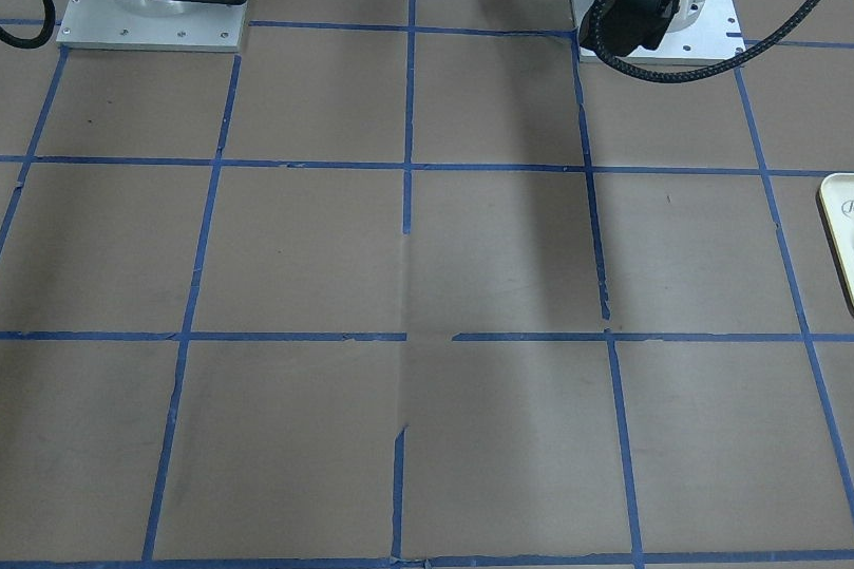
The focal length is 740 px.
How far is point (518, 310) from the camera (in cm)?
87.1
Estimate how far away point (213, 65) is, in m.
1.040
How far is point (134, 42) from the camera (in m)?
1.044
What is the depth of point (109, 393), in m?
0.803
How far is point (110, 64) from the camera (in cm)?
103.3
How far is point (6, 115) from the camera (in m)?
0.982
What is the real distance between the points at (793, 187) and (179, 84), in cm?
85.0
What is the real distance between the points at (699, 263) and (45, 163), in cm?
84.0
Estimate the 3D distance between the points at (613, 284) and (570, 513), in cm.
27.5
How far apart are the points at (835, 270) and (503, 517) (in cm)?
51.3
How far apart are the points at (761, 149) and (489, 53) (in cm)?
40.5
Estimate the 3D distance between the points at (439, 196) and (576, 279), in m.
0.203
